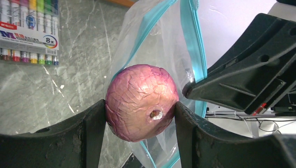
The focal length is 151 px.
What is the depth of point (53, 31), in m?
0.30
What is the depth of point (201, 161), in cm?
7.2
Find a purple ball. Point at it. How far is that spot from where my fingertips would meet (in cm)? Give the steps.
Where the fingertips would meet: at (141, 102), depth ≈ 14.9 cm
Purple ball: at (141, 101), depth ≈ 12.1 cm
Forward = object depth - fingertip depth = 12.1 - 14.9 = -2.8 cm
Right of the fingertips ≈ 0.1 cm
Down from the fingertips ≈ -0.4 cm
Distance = √(forward² + right² + down²) = √((-2.8)² + 0.1² + (-0.4)²) = 2.8 cm
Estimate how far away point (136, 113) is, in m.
0.12
